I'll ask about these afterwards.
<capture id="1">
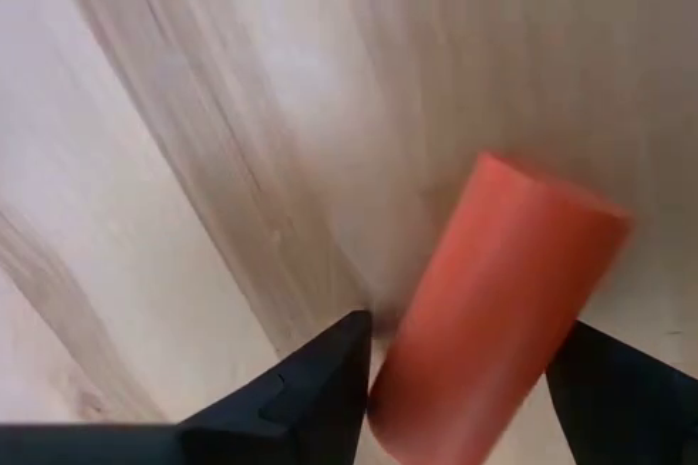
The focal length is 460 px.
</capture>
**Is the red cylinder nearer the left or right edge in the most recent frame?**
right

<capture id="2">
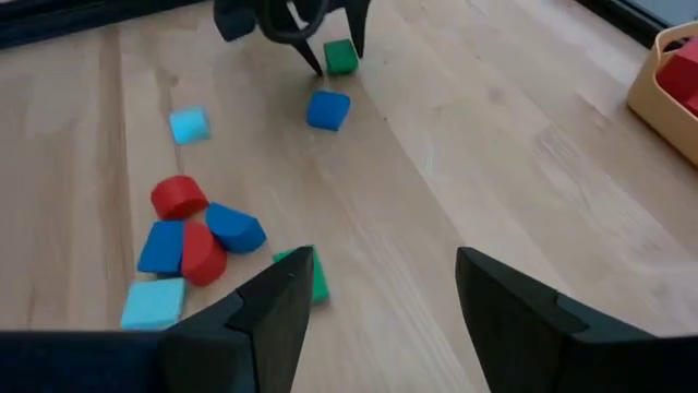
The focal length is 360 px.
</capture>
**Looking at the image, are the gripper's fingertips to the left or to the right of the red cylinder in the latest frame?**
right

